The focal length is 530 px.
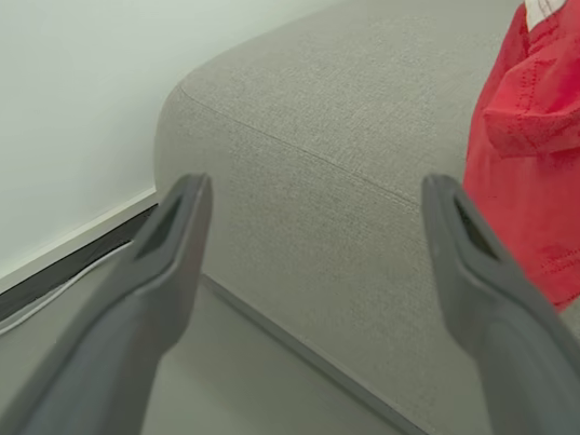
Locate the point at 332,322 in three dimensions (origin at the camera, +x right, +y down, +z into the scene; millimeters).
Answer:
(37, 90, 469)

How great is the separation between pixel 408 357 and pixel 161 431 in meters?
0.281

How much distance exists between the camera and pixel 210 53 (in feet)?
2.417

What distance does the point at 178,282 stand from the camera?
9.1cm

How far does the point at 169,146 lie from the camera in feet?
1.793

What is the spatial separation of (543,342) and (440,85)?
0.417 meters

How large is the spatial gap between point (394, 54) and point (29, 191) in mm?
449

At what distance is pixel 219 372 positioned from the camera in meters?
0.609

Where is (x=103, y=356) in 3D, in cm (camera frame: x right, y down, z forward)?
(-2.6, 1.9, 7.5)

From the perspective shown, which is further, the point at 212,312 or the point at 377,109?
the point at 212,312

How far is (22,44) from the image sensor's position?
53.9 centimetres

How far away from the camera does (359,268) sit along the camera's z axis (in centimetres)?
41.6

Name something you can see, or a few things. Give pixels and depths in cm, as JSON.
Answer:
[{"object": "seat", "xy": [319, 113], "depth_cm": 45.5}]

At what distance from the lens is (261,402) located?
57.8 cm

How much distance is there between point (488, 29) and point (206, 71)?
0.299 metres

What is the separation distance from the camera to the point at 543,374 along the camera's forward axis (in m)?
0.071

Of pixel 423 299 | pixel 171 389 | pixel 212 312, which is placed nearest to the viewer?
pixel 423 299

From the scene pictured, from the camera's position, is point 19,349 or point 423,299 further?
point 19,349
